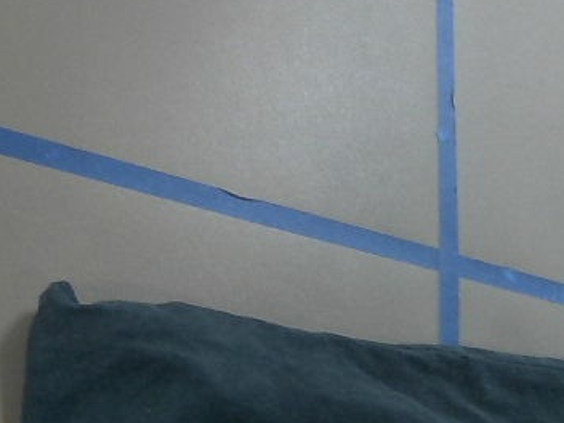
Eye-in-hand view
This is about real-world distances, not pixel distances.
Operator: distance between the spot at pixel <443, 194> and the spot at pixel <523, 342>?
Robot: ~71 millimeters.
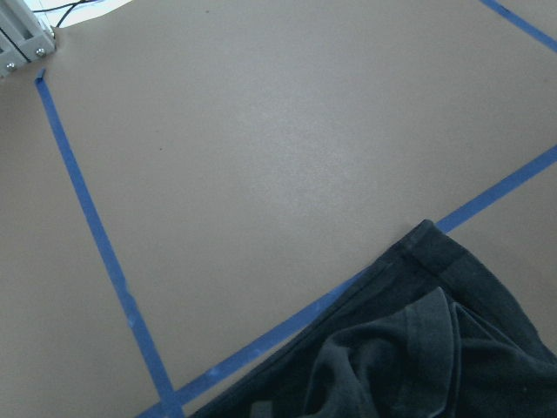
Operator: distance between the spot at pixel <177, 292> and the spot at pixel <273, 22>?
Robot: ~278 millimeters.
